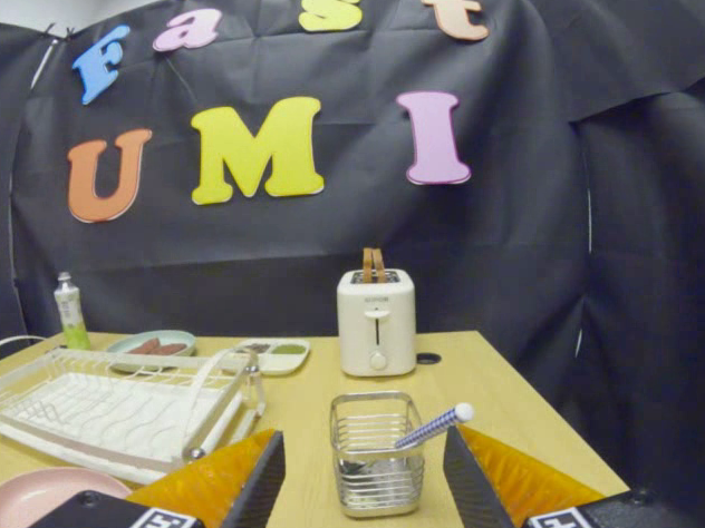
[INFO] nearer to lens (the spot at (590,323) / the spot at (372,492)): the spot at (372,492)
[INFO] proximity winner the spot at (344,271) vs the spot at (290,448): the spot at (290,448)
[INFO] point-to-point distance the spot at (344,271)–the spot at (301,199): 225 millimeters
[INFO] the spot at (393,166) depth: 853 millimeters
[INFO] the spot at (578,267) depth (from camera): 829 millimeters
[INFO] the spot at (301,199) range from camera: 860 millimeters
